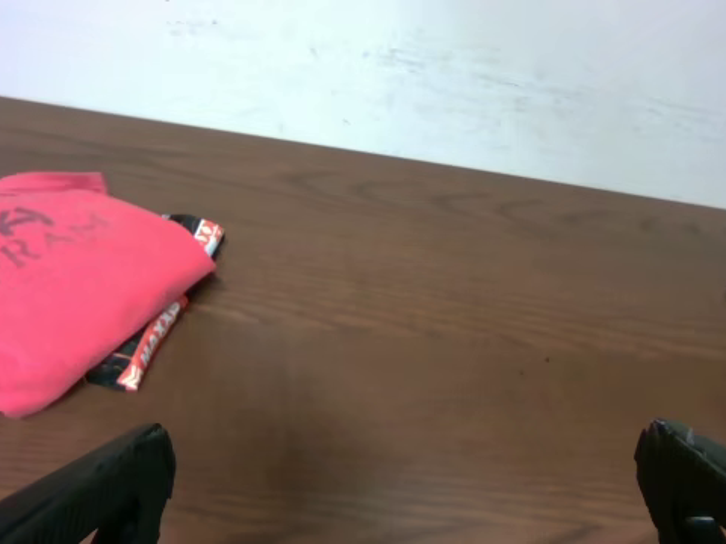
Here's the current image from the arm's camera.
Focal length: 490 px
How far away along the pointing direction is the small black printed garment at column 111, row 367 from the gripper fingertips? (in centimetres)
Close to 23.7 cm.
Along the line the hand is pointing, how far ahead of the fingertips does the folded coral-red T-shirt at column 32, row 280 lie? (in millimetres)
Approx. 240 mm.
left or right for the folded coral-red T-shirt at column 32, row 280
Left for the folded coral-red T-shirt at column 32, row 280.
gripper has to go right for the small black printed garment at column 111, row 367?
No
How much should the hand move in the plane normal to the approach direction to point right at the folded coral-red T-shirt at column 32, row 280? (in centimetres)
To center the folded coral-red T-shirt at column 32, row 280 on the tool axis, the gripper moves 27.0 cm to the left and 8.7 cm down.
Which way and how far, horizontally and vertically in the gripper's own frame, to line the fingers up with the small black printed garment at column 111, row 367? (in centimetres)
Shift 23.1 cm to the left and 16.2 cm down.
